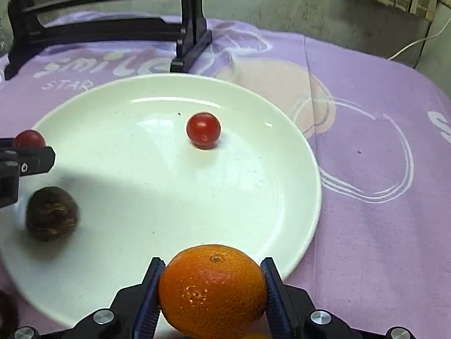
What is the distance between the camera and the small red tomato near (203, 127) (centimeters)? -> Approximately 22.9 cm.
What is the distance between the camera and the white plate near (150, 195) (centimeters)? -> Approximately 21.2 cm.
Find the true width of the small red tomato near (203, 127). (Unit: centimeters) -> Somewhere near 2.9 cm.
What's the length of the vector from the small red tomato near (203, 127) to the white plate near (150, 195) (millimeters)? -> approx 73 mm
